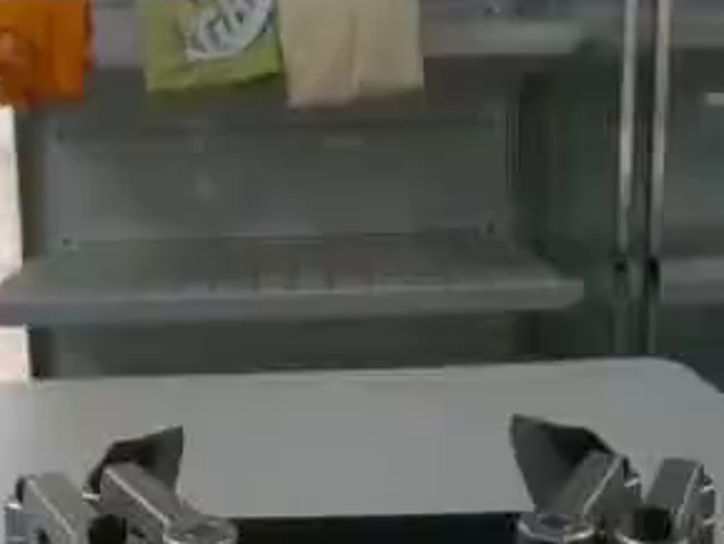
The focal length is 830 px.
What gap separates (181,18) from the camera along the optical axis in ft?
3.694

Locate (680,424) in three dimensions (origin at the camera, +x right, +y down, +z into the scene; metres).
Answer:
(0.208, 0.100, 0.549)

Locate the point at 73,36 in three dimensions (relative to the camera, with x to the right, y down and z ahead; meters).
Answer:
(-0.394, -0.321, 1.115)

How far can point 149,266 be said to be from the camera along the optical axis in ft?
4.420

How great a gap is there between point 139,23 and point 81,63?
96mm

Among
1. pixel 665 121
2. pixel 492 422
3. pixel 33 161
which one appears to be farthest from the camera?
pixel 33 161

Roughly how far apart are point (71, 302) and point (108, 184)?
0.412 meters

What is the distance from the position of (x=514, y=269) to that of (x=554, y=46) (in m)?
0.338

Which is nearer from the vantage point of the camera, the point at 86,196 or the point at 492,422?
the point at 492,422

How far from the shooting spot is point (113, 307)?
1.172 meters

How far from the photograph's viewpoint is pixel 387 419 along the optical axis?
1.859 ft

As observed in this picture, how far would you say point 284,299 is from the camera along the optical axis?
1.187m

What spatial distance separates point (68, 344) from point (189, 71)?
0.669m

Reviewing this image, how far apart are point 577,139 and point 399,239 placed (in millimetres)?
386

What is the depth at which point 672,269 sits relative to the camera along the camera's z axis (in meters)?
1.283

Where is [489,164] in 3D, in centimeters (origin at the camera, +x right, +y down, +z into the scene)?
(23.5, -19.9, 154.7)

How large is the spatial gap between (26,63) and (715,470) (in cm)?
98.2

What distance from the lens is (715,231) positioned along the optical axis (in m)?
1.528

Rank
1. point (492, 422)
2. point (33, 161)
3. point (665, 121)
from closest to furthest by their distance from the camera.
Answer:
point (492, 422) < point (665, 121) < point (33, 161)

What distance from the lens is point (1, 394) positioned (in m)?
0.628

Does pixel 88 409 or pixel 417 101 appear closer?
pixel 88 409

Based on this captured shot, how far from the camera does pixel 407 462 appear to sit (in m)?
0.503
